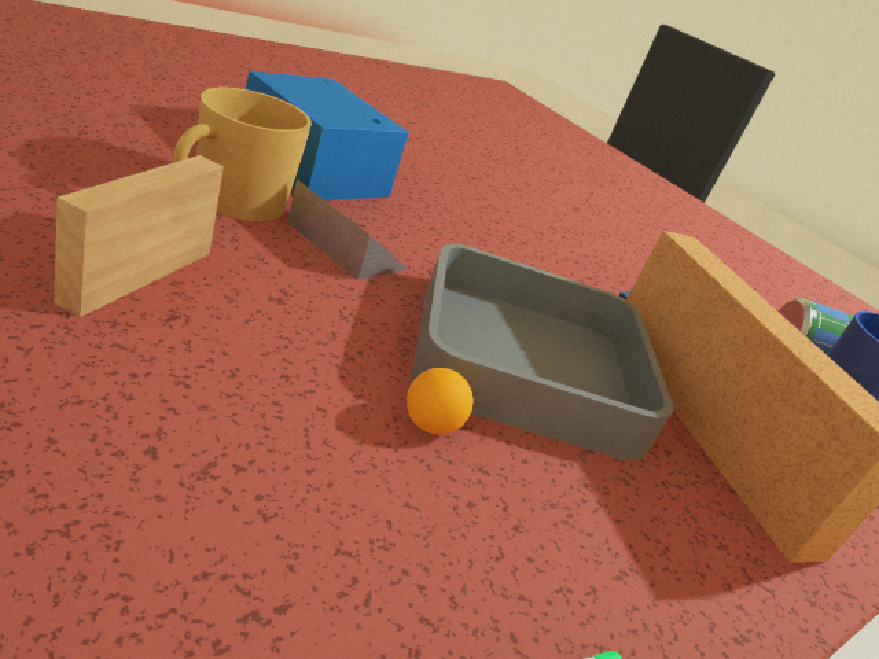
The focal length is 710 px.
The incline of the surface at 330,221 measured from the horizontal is 90 degrees.
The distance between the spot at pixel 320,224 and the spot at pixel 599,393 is 0.26m.
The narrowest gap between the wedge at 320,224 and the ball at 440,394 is 0.15m.
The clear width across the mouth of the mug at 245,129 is 0.08m.
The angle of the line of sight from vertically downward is 60 degrees.
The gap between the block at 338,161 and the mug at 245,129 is 0.02m.
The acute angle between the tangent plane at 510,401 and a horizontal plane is 90 degrees.
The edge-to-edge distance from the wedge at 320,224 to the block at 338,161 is 0.03m.
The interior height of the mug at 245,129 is 0.08m.
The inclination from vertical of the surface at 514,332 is 90 degrees.
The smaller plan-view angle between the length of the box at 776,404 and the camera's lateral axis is 74 degrees.
